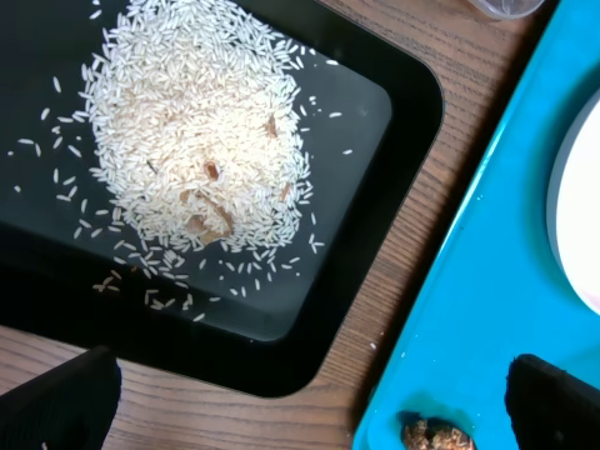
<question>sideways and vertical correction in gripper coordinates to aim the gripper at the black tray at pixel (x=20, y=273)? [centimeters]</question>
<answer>15.3 centimeters left, 4.2 centimeters down</answer>
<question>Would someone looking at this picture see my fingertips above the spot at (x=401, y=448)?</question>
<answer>yes</answer>
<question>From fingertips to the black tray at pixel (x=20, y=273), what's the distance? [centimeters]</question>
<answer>19.1 centimeters</answer>
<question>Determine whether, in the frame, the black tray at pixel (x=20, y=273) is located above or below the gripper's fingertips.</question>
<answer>above</answer>
